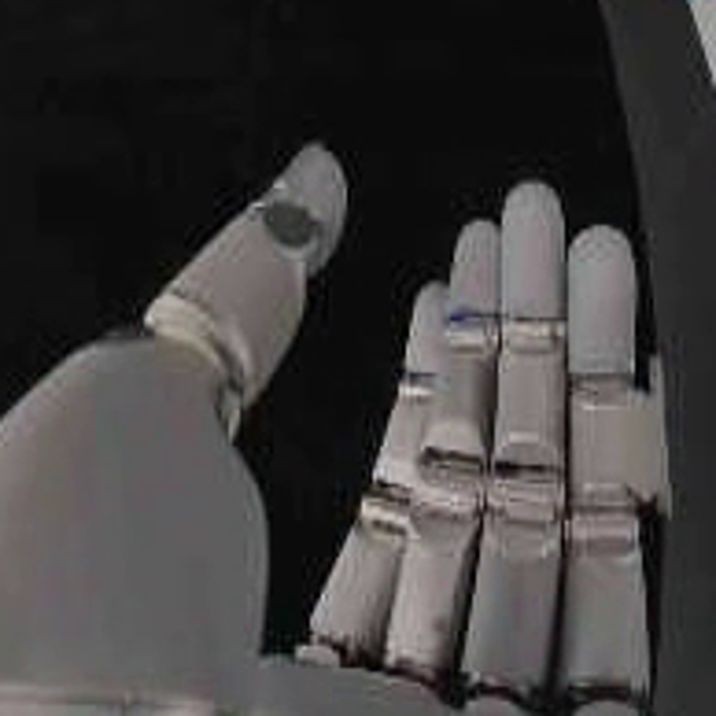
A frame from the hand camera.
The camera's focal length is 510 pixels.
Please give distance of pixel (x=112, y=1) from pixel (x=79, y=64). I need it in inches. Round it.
approximately 5 inches
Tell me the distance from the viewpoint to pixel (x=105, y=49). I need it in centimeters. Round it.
approximately 80 centimeters
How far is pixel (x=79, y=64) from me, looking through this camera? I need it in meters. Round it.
approximately 0.80 meters
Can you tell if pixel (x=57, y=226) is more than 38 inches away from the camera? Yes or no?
no
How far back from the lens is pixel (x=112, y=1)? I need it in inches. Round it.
approximately 33 inches
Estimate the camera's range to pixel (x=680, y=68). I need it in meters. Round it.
approximately 0.31 meters
